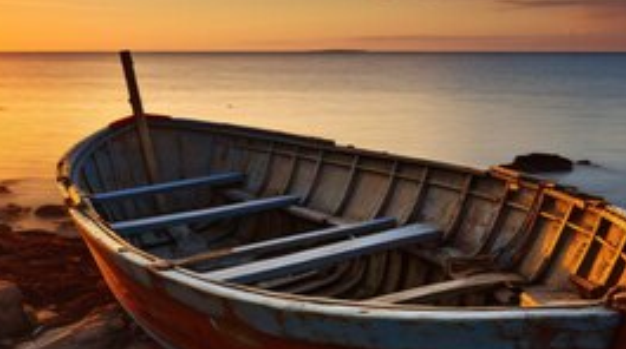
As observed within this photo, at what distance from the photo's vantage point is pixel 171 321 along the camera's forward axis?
20.6 feet

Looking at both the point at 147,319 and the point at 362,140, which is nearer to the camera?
the point at 147,319

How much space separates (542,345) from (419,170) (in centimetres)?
534

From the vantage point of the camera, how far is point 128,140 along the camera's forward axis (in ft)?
40.8

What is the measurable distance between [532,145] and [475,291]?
33975mm

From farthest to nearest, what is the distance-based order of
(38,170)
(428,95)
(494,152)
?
1. (428,95)
2. (494,152)
3. (38,170)

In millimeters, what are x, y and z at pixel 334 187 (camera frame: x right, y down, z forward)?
(268, 209, 10466)

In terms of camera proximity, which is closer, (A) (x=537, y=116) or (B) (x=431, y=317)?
(B) (x=431, y=317)

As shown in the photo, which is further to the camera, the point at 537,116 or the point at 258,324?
the point at 537,116

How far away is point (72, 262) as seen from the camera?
12.3 metres

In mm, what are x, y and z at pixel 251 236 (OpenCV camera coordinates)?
(-990, 987, 10687)

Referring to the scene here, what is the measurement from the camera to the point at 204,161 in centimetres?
1262

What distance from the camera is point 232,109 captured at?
61.1 metres

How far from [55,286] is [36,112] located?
153 ft

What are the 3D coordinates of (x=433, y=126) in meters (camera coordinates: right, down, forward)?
(8.03, -3.26, 50.23)

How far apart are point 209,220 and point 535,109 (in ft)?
186

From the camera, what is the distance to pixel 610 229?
21.4 ft

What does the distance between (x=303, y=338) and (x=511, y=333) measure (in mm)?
1416

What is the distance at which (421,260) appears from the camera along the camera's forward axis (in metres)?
8.18

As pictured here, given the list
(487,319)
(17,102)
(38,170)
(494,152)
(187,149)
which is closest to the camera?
(487,319)

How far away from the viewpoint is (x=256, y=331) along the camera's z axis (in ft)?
16.7

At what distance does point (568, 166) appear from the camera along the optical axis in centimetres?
2927

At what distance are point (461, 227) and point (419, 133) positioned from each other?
37.9 metres
